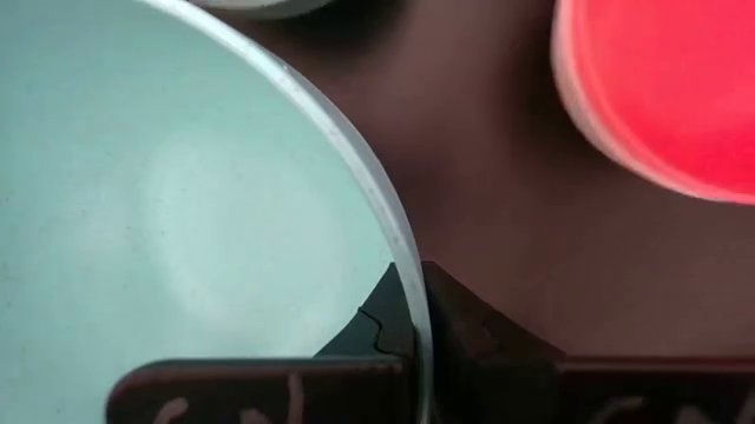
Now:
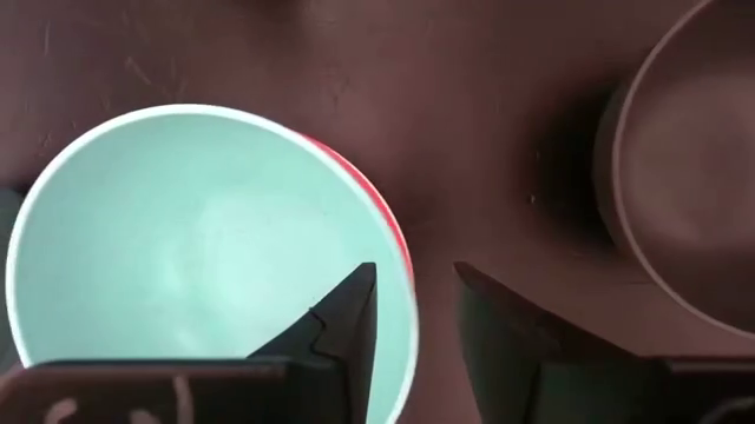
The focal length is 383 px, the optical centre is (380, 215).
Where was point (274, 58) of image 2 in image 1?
out of view
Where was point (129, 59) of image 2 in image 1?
out of view
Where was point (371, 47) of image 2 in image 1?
out of view
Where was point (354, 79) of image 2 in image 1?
out of view
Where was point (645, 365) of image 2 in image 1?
on the gripper
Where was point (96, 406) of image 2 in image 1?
on the gripper
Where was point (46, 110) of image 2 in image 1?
out of view
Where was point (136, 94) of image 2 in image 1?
out of view
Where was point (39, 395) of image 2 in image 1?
on the gripper
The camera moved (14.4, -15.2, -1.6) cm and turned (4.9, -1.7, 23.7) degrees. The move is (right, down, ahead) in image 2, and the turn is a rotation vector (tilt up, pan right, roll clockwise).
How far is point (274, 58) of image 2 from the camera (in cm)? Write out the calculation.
Match in image 1: out of view, so can't triangulate
Estimated depth ≈ 22.8 cm
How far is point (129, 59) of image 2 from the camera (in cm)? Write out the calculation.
Match in image 1: out of view, so can't triangulate
Estimated depth ≈ 23.4 cm
